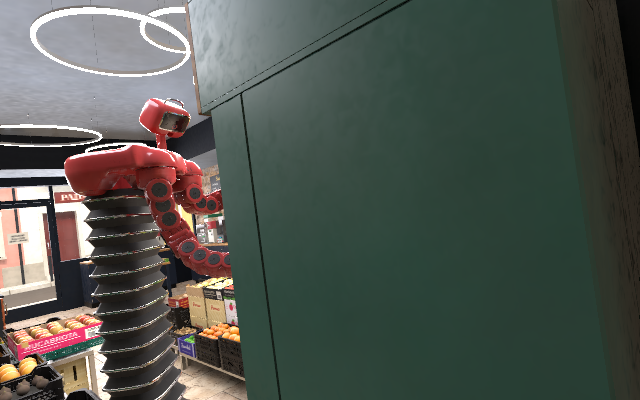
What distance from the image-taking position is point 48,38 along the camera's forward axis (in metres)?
3.428

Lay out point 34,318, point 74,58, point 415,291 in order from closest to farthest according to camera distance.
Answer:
1. point 415,291
2. point 74,58
3. point 34,318

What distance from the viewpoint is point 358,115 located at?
1.895 feet

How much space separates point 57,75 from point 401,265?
502.8 centimetres

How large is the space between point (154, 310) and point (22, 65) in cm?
379.5

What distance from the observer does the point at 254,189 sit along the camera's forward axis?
2.558 feet

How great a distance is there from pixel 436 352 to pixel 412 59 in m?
0.405

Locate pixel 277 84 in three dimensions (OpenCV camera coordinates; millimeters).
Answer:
(-81, -219, 704)

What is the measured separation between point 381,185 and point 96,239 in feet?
4.379

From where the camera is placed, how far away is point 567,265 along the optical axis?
39.9 centimetres

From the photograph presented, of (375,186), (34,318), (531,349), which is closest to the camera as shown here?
(531,349)

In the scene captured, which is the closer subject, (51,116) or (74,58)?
(74,58)

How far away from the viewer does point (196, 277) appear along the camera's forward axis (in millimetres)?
8164

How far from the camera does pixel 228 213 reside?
0.856 meters

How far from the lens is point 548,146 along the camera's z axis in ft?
1.323

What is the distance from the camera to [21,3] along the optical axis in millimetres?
2887

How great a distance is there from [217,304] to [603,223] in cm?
344.9

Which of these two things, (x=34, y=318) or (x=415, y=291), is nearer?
(x=415, y=291)

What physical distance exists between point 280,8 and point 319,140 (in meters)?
0.263

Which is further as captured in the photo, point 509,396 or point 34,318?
point 34,318

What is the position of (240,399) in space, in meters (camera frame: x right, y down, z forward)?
(-0.584, 1.466, 2.728)

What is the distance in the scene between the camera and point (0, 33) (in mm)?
3249

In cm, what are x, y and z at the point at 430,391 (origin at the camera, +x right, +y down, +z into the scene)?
(15.7, 27.2, 52.6)
